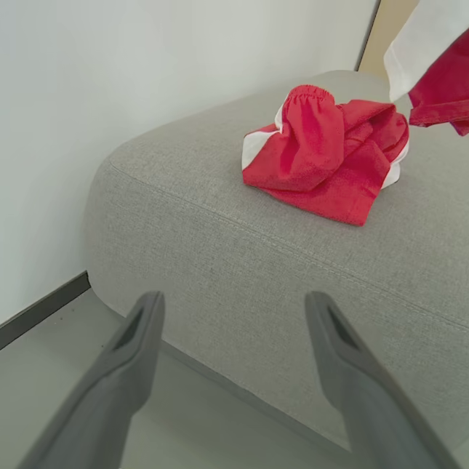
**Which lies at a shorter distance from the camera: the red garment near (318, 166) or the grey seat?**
the red garment

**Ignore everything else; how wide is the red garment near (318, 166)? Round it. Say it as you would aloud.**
four inches

